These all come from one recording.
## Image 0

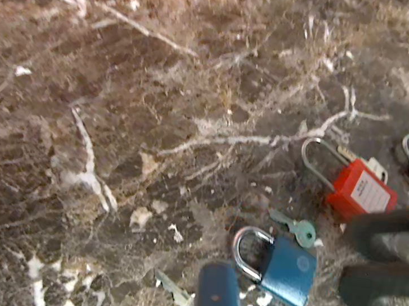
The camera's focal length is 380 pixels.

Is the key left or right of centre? right
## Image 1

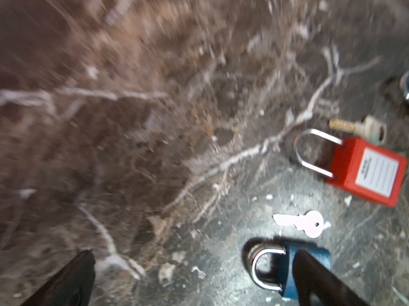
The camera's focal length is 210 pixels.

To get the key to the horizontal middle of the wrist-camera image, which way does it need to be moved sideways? left
